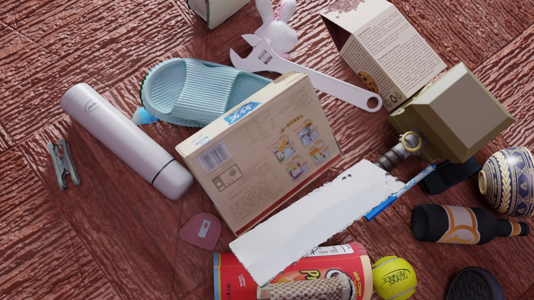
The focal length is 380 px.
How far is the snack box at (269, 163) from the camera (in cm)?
55.8
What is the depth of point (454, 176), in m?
0.622
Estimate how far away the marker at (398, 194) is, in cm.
61.7
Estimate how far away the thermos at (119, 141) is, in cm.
57.3
